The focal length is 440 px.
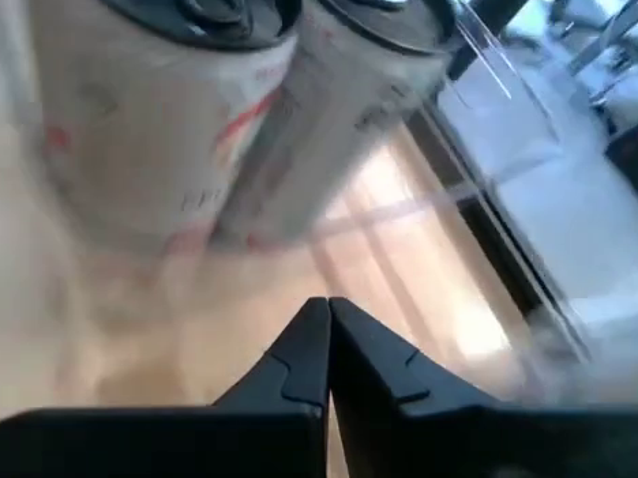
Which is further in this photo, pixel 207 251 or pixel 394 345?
pixel 207 251

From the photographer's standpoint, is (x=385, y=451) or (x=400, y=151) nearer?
(x=385, y=451)

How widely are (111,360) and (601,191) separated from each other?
2819 mm

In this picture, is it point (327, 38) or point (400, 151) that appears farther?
point (400, 151)

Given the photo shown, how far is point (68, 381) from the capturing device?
0.598 ft

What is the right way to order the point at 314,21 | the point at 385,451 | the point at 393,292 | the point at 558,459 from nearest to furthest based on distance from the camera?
the point at 558,459 < the point at 385,451 < the point at 314,21 < the point at 393,292

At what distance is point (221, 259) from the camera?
0.797ft

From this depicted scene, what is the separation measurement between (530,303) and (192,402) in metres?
0.244

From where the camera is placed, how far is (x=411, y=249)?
0.308 meters

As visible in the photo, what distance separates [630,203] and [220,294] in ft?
9.586

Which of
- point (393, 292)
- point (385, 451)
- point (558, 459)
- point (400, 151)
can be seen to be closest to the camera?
point (558, 459)

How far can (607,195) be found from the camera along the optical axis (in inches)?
97.53

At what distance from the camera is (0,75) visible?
0.783ft

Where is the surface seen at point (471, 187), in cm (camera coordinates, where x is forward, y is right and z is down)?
(35.8, 11.9, -4.1)

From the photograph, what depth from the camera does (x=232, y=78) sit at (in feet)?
0.448

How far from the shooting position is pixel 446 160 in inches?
14.47

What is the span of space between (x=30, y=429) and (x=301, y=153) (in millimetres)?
170

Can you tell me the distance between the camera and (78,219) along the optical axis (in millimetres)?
218

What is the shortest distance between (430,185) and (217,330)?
20.9 cm

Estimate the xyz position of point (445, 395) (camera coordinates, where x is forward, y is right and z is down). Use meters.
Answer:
(0.062, 0.017, 0.021)

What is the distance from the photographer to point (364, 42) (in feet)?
0.514

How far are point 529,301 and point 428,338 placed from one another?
0.096 m

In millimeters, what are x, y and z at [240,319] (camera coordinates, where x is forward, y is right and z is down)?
(231, -41, 42)
